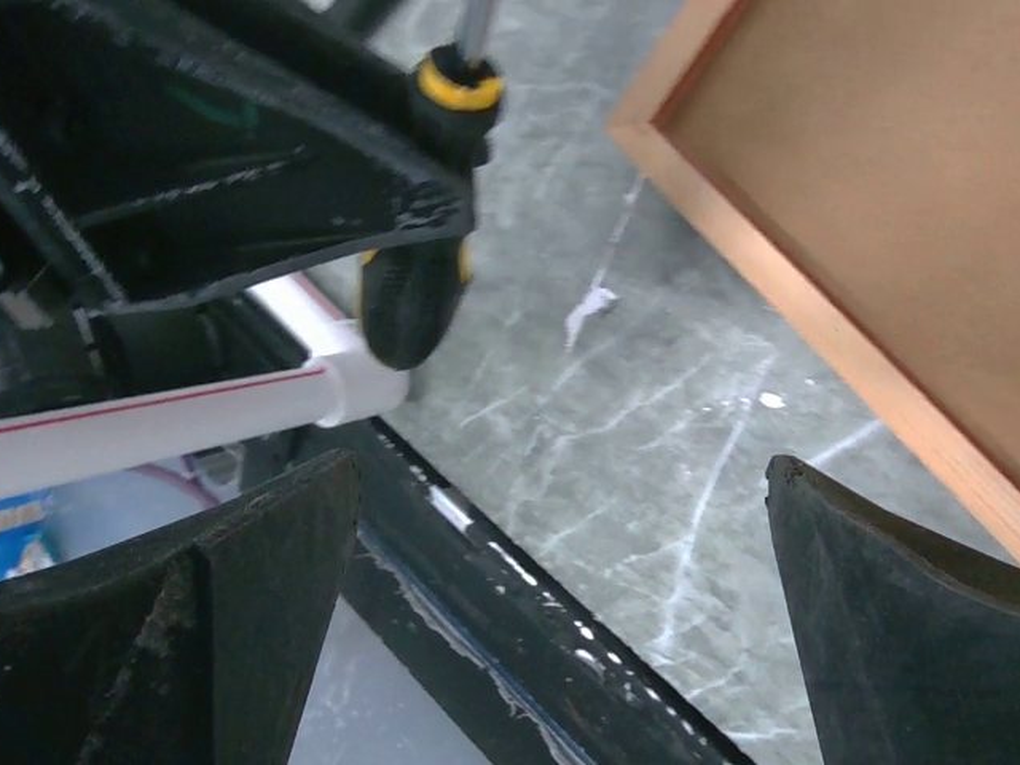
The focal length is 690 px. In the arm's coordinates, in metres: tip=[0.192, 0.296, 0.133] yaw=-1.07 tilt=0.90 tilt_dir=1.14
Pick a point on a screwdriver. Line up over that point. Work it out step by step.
Screwdriver: pixel (418, 274)
Where the gripper would land: (779, 381)
Error right in the image ≈ -0.053 m
Error up in the image ≈ 0.038 m
Image right, in the arm's axes = (cos(yaw), sin(yaw)) = (cos(-1.07), sin(-1.07)) = (0.480, -0.877)
Image up, in the arm's axes = (-sin(yaw), cos(yaw)) = (0.877, 0.480)
Move = error right × image right + error up × image up = -0.053 × (0.480, -0.877) + 0.038 × (0.877, 0.480) = (0.008, 0.065) m
Target = tip + move = (0.192, 0.296) + (0.008, 0.065) = (0.200, 0.361) m
Distance to move = √(0.008² + 0.065²) = 0.065 m
Lined up to begin with (within 0.02 m)? 0.065 ≥ 0.02, so no
